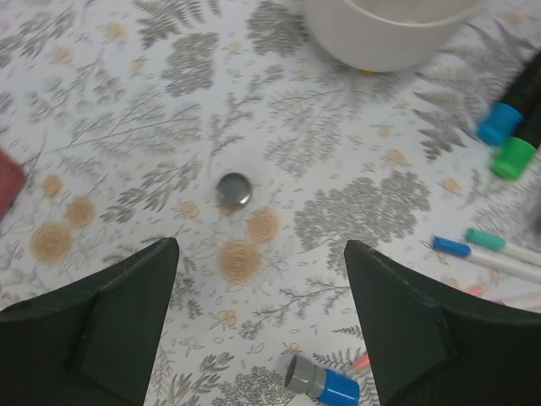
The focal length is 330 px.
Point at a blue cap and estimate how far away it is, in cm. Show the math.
Position in the image: (504, 118)
Opposite edges: (487, 116), (511, 134)
Size in pixels = sqrt((511 - 487)^2 + (134 - 116)^2) = 30 px
Actual size: about 2.7 cm
Depth = focal length * actual size / size in pixels = 330 * 2.7 / 30 = 29.7 cm
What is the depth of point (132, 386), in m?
0.101
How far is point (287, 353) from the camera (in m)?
0.306
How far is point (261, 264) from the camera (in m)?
0.312
